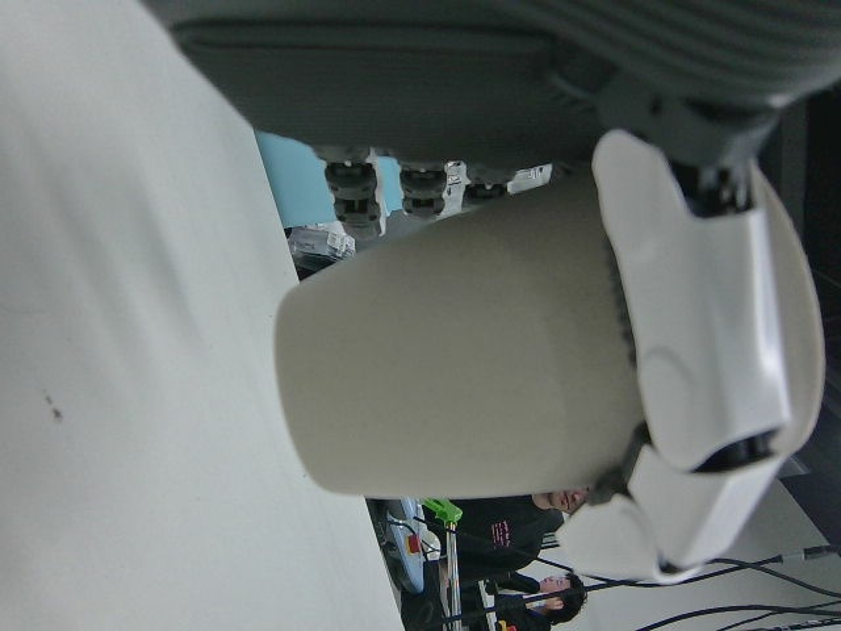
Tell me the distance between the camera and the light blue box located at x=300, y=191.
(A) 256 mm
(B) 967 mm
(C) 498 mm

C

